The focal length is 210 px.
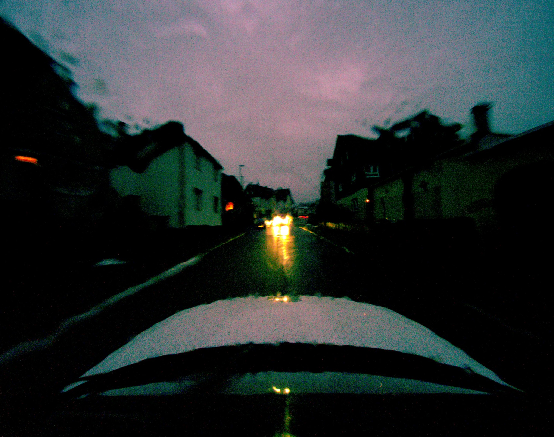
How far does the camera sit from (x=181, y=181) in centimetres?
1163

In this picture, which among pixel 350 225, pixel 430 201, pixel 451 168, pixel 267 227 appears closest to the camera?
pixel 451 168

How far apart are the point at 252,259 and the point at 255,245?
3.70 m

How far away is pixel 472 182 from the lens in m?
7.15

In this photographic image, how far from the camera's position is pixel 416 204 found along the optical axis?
35.9ft

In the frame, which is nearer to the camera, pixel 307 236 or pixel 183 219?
pixel 183 219

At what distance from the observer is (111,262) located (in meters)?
6.75

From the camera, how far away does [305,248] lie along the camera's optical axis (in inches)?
397

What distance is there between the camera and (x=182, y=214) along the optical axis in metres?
11.5

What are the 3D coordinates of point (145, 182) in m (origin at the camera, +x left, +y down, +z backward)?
(8.28, -2.12, -12.71)

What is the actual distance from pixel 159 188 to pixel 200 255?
623 centimetres

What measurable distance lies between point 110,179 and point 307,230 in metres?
17.2

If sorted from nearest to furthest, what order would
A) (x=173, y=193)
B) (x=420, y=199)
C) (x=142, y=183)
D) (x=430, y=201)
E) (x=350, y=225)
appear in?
(x=430, y=201) → (x=420, y=199) → (x=173, y=193) → (x=142, y=183) → (x=350, y=225)

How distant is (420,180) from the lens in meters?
10.6

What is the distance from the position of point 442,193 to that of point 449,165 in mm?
1182

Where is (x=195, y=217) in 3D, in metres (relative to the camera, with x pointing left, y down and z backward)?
(5.16, 0.01, -12.53)

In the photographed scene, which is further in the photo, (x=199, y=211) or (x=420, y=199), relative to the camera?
(x=199, y=211)

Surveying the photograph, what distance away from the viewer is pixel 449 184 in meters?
8.74

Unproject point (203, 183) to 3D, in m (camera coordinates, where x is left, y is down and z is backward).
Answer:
(5.22, -2.27, -13.94)

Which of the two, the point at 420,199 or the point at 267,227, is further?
the point at 267,227

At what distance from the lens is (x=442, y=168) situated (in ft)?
29.9

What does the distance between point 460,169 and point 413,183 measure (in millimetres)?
2930

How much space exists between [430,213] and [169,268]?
11.3 metres
